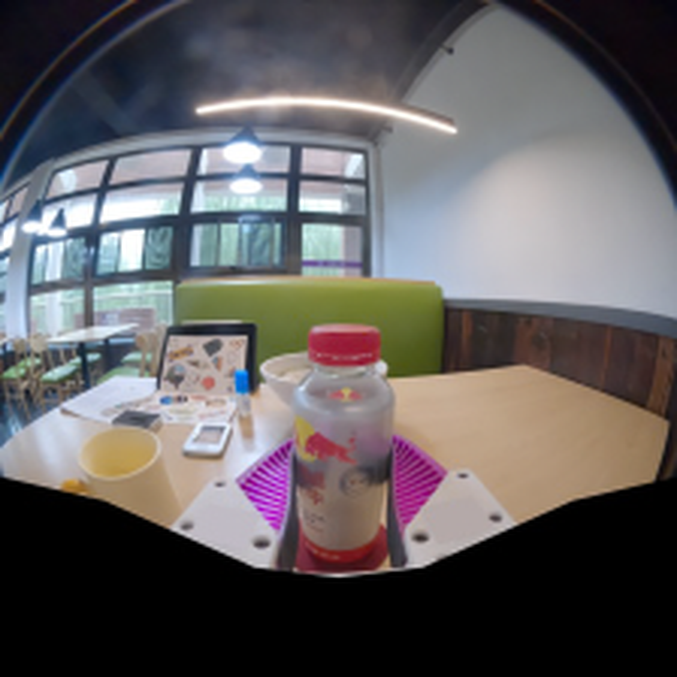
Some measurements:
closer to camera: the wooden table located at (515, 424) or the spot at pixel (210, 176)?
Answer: the wooden table located at (515, 424)
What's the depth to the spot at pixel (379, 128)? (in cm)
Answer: 261.0 centimeters
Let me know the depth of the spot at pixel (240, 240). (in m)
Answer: 2.736 meters
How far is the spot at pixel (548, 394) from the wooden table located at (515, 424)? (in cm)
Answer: 20.7 centimeters
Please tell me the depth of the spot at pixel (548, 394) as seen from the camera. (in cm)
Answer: 42.7 centimeters
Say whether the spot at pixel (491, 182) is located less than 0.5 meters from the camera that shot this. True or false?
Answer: false
